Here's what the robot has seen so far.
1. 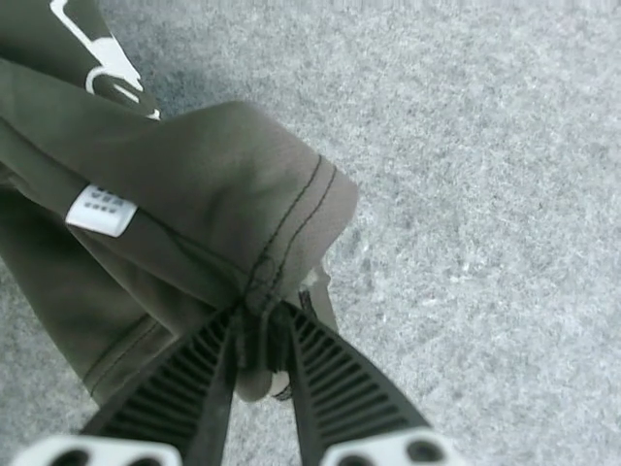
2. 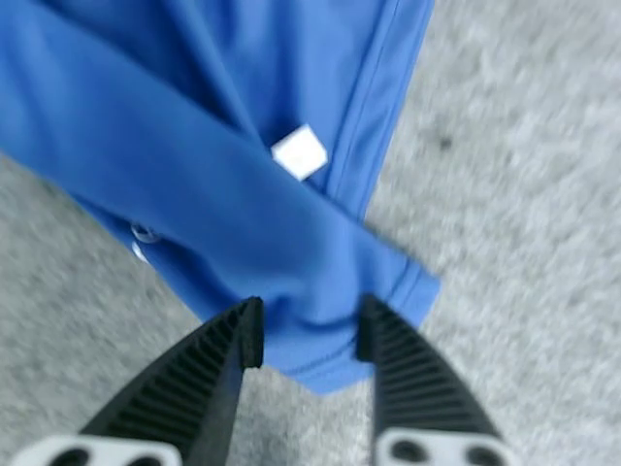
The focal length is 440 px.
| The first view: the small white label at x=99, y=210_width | 0.013 m. |
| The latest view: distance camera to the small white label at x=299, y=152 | 0.184 m. |
